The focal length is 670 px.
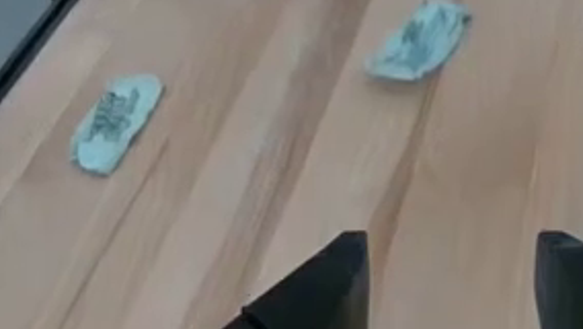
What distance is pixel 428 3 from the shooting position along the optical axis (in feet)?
1.023

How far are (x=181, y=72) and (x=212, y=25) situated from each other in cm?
3.4

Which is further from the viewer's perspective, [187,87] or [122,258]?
[187,87]

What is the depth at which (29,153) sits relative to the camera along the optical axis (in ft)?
1.119

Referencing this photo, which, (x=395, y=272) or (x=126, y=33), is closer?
(x=395, y=272)

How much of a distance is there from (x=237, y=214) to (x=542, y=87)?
0.138m

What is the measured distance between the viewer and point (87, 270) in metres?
0.288

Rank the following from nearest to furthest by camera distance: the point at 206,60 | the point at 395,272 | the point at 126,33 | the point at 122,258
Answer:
the point at 395,272, the point at 122,258, the point at 206,60, the point at 126,33

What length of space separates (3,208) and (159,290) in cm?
10.1

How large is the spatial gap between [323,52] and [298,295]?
249 millimetres

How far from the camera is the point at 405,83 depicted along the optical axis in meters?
0.293

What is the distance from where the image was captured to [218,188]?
0.955ft

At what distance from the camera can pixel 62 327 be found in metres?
0.274

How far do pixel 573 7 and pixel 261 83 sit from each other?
15.0 cm

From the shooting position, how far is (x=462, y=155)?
0.260m

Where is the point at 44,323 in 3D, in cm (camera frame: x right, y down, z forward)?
(-9.5, 6.2, 27.8)

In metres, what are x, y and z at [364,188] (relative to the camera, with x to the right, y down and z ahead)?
(0.030, 0.009, 0.267)

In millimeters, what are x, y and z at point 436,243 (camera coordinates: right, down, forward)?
(54, 29, 242)

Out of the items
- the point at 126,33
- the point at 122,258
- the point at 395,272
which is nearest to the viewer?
the point at 395,272

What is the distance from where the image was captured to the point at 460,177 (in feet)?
0.835

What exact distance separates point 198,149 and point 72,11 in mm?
154

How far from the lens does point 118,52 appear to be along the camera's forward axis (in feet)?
1.211

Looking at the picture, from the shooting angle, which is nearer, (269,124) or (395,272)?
(395,272)
